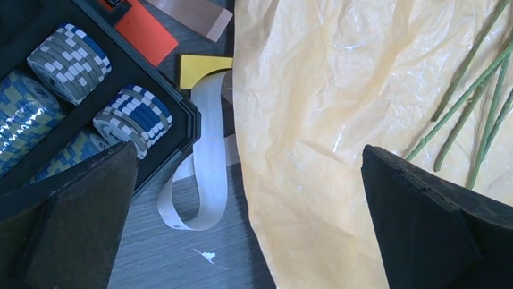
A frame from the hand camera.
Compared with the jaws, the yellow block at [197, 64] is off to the left.
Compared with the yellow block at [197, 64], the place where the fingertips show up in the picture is lower.
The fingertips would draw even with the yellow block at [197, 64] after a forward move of 11.7 cm.
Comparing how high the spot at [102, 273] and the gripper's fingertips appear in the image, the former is lower.
